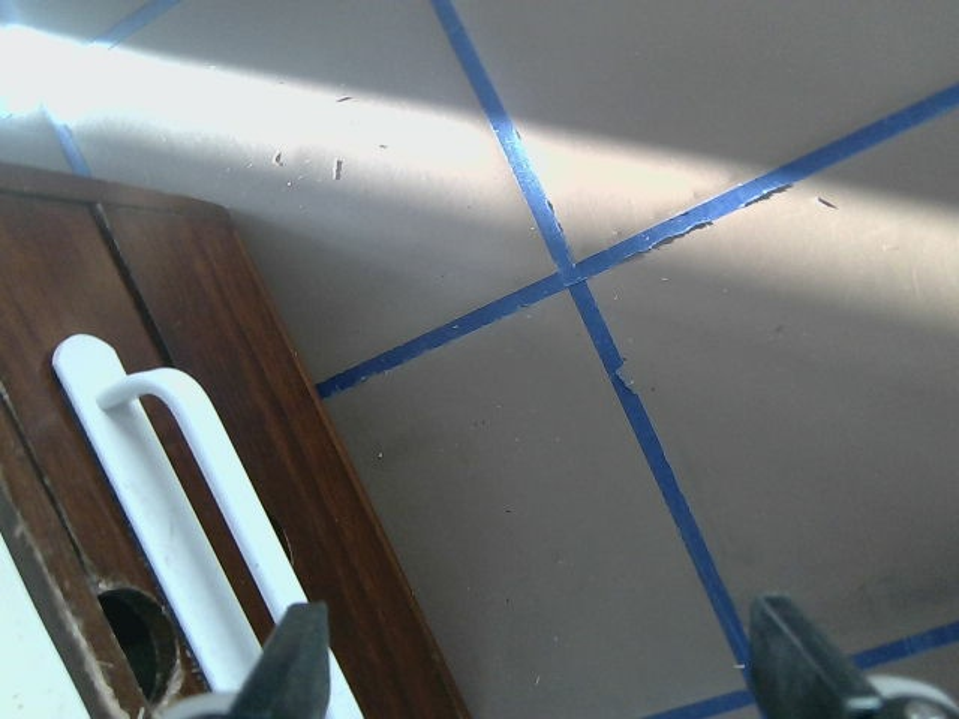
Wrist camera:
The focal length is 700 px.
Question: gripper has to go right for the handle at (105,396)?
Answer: no

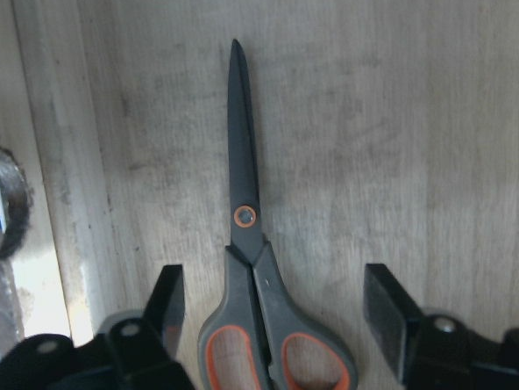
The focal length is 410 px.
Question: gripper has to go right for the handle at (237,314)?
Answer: no

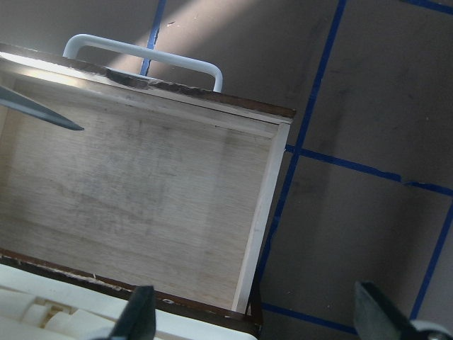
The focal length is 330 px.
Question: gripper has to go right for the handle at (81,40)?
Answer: no

